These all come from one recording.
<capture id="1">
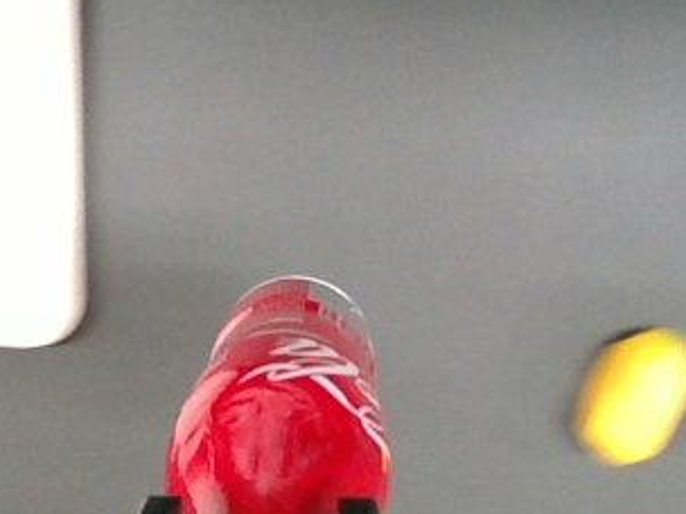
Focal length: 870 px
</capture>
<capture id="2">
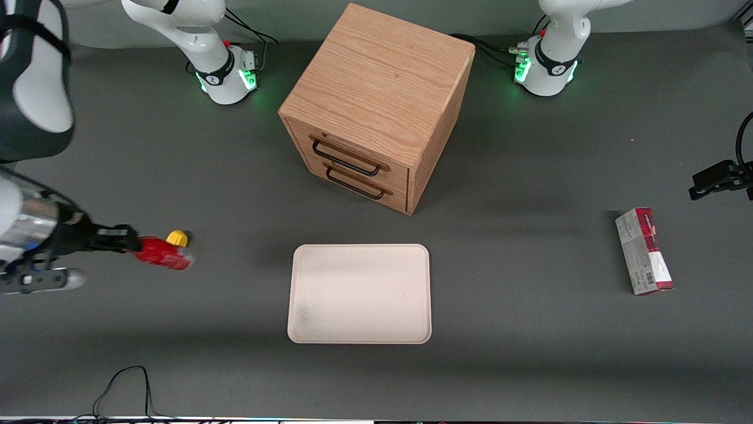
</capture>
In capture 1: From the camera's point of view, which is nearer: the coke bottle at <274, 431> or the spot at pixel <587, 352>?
The coke bottle at <274, 431>
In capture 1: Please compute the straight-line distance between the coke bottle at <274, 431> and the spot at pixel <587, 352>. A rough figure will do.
~41 cm
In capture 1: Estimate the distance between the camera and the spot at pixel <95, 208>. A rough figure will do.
~53 cm
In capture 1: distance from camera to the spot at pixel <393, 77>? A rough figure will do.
~50 cm
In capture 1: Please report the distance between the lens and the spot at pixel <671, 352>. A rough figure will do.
~50 cm
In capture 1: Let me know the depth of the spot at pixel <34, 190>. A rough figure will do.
~53 cm
